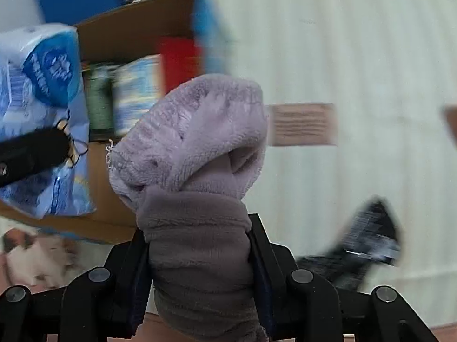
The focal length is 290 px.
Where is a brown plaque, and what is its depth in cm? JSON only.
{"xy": [300, 124], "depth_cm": 29.1}
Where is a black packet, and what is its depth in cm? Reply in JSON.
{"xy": [355, 245], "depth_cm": 23.8}
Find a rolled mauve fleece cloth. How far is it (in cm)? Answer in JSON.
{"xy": [198, 166], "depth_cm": 9.3}
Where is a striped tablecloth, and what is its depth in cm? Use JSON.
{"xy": [387, 55], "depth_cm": 26.4}
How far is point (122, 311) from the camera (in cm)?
6.5
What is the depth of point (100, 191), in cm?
34.6
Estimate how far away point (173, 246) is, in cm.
9.1
